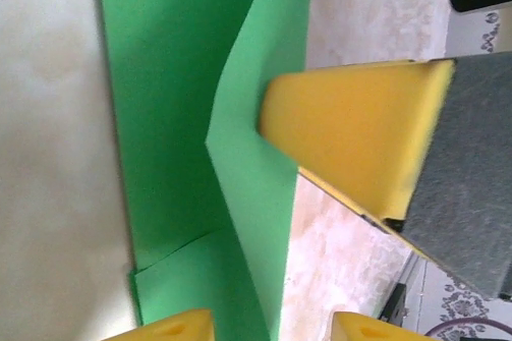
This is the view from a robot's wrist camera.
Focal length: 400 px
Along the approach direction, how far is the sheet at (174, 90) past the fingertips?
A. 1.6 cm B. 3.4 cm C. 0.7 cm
B
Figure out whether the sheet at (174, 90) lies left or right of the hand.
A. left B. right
A
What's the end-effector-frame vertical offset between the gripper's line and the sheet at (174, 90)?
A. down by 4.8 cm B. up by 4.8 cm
B
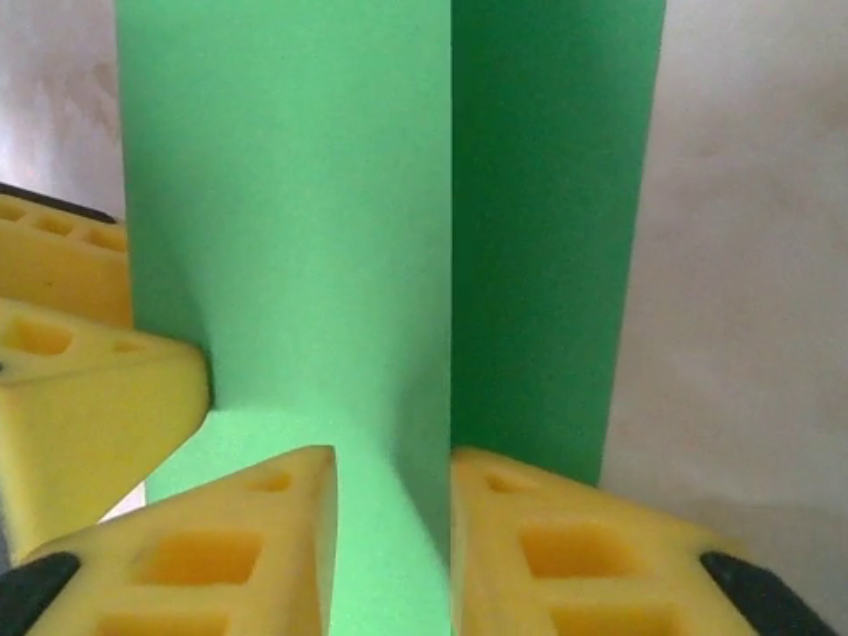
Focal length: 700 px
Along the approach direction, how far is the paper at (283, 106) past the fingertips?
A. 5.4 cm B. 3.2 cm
B
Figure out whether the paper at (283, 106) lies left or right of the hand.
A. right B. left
B
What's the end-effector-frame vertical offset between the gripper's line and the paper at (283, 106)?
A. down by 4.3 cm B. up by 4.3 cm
B
